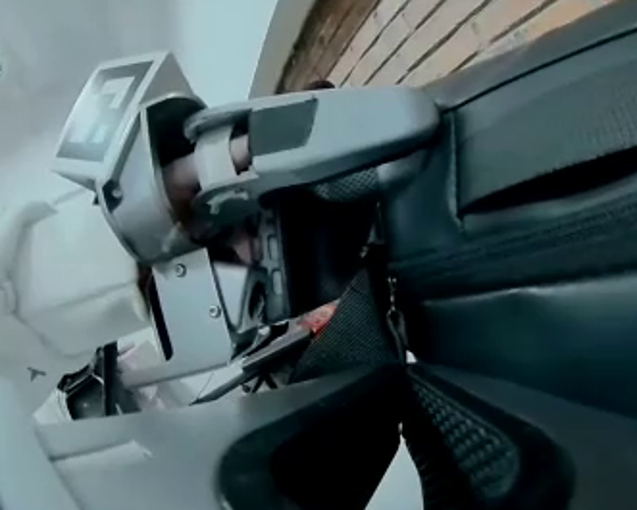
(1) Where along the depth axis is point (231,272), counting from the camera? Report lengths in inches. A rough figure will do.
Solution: 5 in
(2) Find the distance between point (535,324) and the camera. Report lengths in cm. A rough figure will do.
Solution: 8 cm
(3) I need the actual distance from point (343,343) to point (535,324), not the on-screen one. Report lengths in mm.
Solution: 80 mm
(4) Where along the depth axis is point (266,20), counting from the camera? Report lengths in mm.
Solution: 624 mm
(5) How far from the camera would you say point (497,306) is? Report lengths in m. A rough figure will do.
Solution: 0.09 m
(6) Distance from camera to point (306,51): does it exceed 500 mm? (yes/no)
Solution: yes
